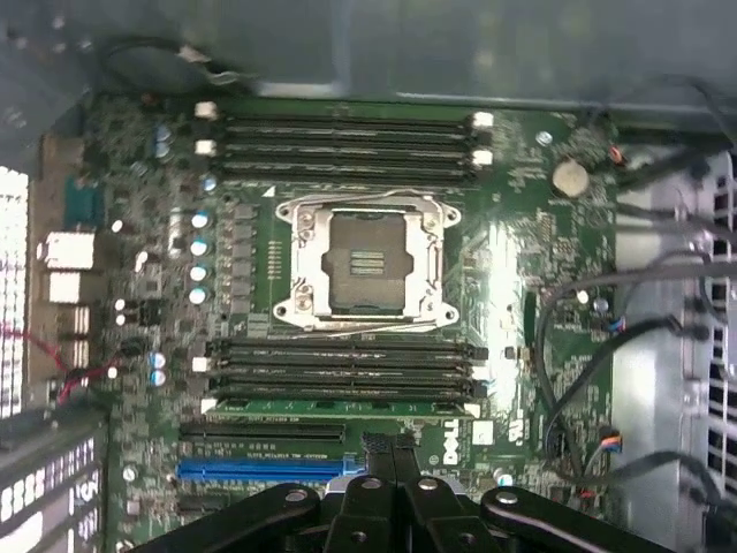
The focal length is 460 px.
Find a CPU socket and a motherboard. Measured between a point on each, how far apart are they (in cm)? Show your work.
CPU socket: pixel (366, 250), depth ≈ 25.5 cm
Motherboard: pixel (328, 271), depth ≈ 25.4 cm
Offset in the image plane ≈ 2.4 cm
Depth offset = 25.5 − 25.4 = 0.1 cm
Distance = √(offset in the image plane² + depth offset²) = √(2.4² + 0.1²) = 2.4 cm
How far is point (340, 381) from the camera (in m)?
0.252
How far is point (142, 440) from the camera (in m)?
0.254
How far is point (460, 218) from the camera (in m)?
0.259
